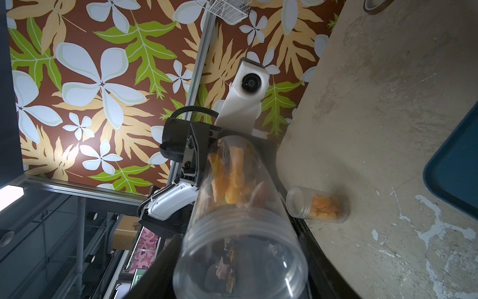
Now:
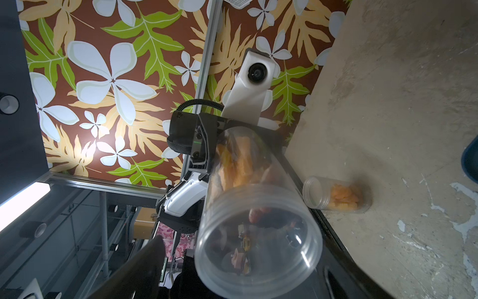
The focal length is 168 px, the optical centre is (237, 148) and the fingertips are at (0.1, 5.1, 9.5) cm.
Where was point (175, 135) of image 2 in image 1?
[168, 142]
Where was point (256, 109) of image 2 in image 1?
[250, 119]
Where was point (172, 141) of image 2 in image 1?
[164, 149]
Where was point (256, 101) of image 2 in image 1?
[251, 111]
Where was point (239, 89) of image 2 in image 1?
[233, 98]
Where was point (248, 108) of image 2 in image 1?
[243, 118]
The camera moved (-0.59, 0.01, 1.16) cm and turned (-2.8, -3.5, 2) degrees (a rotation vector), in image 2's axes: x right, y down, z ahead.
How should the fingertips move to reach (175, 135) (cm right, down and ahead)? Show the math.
In image 1: (168, 142)
Lens distortion: small
Corrected for the turn = (168, 142) rotated by (2.8, 3.5, -2) degrees = (179, 136)
Parallax in x = 179 - 175 = 4 px, too small to triangulate
Depth by eye ≈ 27.0 cm
Right of the camera ≈ -10.1 cm
Down from the camera ≈ -2.0 cm
Offset = (right, down, depth) - fingertips = (-10.1, -2.0, 27.0) - (0.1, 5.1, 9.5) = (-10.2, -7.1, 17.5) cm
Is that point where the fingertips would close? no
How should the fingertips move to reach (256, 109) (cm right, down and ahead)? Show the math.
In image 1: (250, 119)
Lens distortion: small
Corrected for the turn = (250, 119) rotated by (2.8, 3.5, -2) degrees = (259, 110)
Parallax in x = 259 - 256 = 3 px, too small to triangulate
Depth by eye ≈ 21.0 cm
Right of the camera ≈ 2.3 cm
Down from the camera ≈ -4.6 cm
Offset = (right, down, depth) - fingertips = (2.3, -4.6, 21.0) - (0.1, 5.1, 9.5) = (2.2, -9.7, 11.5) cm
Is that point where the fingertips would close? no
